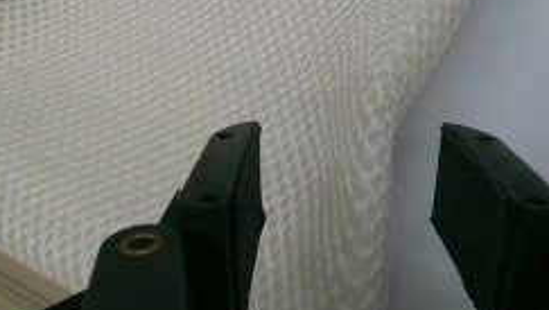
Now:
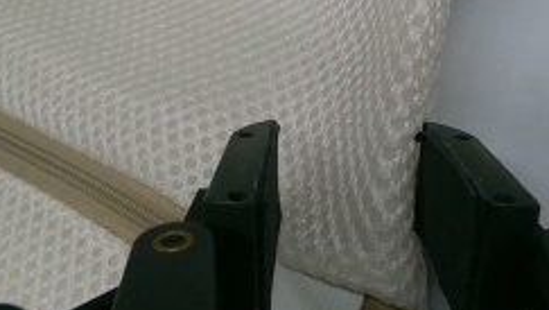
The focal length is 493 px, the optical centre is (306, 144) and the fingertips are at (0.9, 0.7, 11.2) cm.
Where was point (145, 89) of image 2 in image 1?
[109, 214]
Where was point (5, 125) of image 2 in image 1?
out of view
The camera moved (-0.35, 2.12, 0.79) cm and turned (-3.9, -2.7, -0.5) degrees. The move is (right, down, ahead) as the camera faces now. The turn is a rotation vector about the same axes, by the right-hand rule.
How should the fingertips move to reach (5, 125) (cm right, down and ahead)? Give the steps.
Match in image 1: out of view, so can't triangulate
Estimated depth ≈ 13.0 cm
Right of the camera = (x - centre x) · depth / focal length = (5 - 306) · 13.0 / 493 = -7.9 cm
Down from the camera = (y - centre y) · depth / focal length = (125 - 144) · 13.0 / 493 = -0.5 cm
From the fingertips = (right, down, depth) - fingertips = (-7.9, -0.5, 13.0) - (0.9, 0.7, 11.2) = (-8.8, -1.2, 1.8) cm
Is that point where the fingertips would close? no
